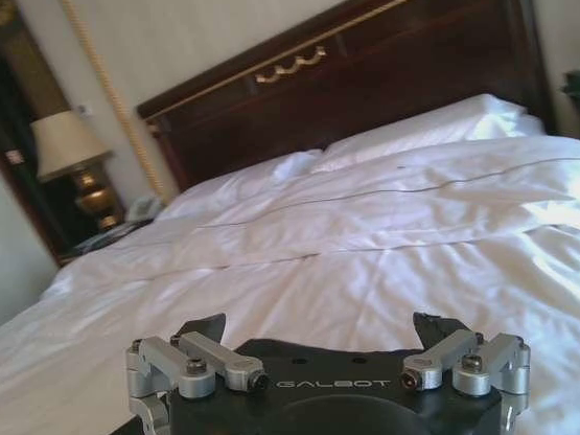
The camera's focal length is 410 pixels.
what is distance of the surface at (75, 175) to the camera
about 2.55 metres
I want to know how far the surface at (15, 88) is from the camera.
about 3.35 metres
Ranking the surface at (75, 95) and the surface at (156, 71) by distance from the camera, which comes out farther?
the surface at (75, 95)
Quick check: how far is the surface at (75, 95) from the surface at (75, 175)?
about 0.51 metres
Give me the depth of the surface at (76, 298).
about 1.39 metres
